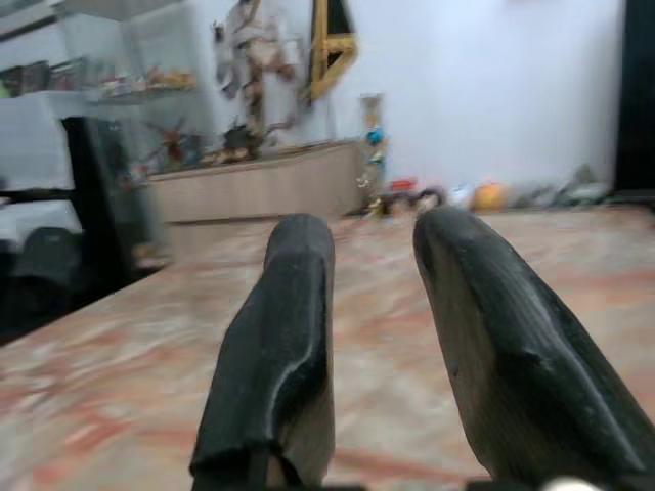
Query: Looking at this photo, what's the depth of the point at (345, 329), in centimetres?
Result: 47.9cm
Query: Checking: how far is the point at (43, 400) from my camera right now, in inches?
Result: 16.5in
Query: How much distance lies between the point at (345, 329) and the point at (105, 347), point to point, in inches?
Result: 12.0in
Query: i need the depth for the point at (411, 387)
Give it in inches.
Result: 14.2in
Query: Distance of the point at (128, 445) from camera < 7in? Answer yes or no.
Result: no
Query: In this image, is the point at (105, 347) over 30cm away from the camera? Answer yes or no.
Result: yes
